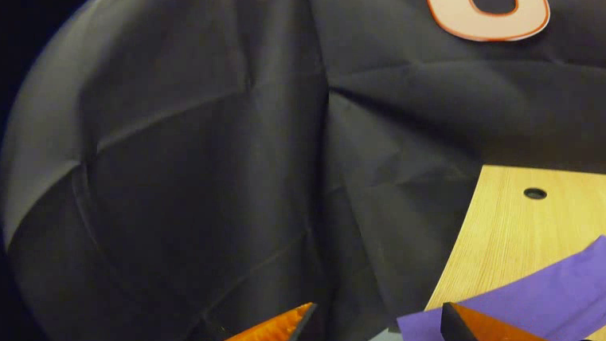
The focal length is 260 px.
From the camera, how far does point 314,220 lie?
662 mm

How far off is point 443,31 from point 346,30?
26.1 centimetres

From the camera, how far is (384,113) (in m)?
0.666

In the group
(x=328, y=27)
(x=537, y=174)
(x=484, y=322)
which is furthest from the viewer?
(x=328, y=27)

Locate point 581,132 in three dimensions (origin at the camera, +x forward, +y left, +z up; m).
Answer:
(0.295, -0.582, 0.127)

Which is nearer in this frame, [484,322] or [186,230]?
[484,322]

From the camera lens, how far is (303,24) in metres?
0.580

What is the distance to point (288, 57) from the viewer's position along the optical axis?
22.37 inches

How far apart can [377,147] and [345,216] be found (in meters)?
0.250

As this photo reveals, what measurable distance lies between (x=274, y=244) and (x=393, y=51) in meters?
0.608

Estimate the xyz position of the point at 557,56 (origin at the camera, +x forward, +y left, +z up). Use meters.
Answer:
(0.266, -0.468, 0.299)

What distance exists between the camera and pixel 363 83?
654 millimetres

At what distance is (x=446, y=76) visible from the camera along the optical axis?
0.494 m

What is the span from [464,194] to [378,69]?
1.518ft

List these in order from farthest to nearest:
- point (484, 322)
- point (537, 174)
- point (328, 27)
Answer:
point (328, 27)
point (537, 174)
point (484, 322)

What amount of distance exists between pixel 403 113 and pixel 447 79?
0.168 m

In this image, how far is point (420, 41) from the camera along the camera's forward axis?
487 mm

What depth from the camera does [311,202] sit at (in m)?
0.653

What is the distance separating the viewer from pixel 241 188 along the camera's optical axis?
0.525 m

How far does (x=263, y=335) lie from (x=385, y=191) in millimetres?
661

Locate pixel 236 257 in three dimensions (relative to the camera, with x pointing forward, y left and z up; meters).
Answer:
(0.510, 0.154, -0.203)

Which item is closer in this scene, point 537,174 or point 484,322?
point 484,322

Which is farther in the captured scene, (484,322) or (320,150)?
(320,150)
